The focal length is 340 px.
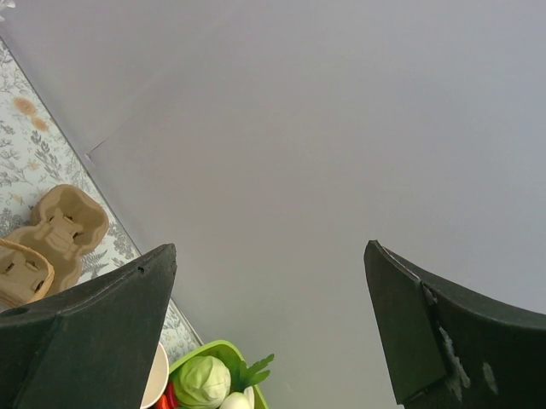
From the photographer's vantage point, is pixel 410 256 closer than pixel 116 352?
No

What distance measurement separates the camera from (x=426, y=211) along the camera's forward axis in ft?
1.798

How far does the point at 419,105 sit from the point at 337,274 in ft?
1.036

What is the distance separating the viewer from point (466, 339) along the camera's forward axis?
72 millimetres

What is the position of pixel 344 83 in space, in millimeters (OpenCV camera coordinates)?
(115, -202, 539)

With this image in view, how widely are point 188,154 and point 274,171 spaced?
6.66 inches

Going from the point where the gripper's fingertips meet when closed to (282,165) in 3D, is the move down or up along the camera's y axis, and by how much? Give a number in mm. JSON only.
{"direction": "up", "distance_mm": 94}

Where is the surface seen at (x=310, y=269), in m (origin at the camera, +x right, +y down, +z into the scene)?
(0.068, 0.114, 0.620)

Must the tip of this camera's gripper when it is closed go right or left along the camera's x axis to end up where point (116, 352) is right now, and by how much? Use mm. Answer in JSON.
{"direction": "left", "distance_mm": 43}

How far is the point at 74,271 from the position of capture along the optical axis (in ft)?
1.576

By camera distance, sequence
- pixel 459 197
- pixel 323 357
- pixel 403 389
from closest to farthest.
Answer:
1. pixel 403 389
2. pixel 459 197
3. pixel 323 357

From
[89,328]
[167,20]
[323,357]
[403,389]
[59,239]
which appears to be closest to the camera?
[89,328]

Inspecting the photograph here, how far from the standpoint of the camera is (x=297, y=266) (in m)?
0.625

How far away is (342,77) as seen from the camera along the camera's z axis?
0.538m

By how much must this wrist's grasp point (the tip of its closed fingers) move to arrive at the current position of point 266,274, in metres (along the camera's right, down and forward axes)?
(-0.012, 0.109, 0.497)

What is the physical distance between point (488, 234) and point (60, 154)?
0.775m

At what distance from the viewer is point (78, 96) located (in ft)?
2.198

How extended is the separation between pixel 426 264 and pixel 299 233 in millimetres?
224

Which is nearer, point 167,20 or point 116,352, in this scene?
point 116,352

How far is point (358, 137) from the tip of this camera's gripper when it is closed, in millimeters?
448

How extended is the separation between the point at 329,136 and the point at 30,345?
1.775 ft

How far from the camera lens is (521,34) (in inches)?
18.54

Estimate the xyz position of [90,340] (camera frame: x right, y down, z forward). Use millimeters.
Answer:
(-44, 32, 81)

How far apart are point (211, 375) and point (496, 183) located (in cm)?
53.7

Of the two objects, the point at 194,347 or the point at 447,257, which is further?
the point at 194,347

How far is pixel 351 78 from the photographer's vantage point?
1.757ft

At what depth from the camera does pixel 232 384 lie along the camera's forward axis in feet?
1.867
